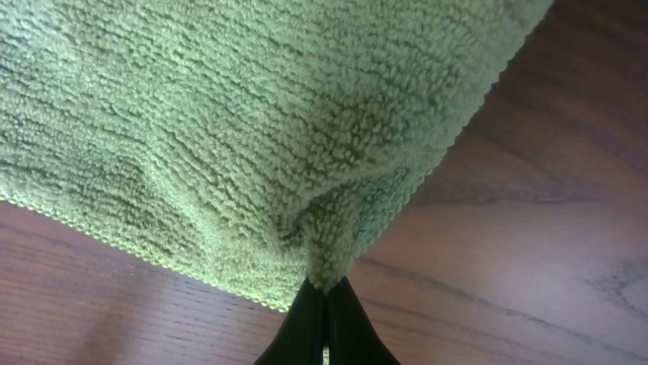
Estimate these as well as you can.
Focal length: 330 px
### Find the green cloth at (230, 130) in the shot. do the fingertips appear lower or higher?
lower

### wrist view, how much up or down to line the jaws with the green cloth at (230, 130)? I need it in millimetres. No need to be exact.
up by 43 mm

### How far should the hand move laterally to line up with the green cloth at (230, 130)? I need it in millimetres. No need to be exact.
left by 28 mm

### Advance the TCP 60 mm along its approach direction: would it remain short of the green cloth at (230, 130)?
nope

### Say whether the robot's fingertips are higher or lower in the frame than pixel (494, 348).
higher

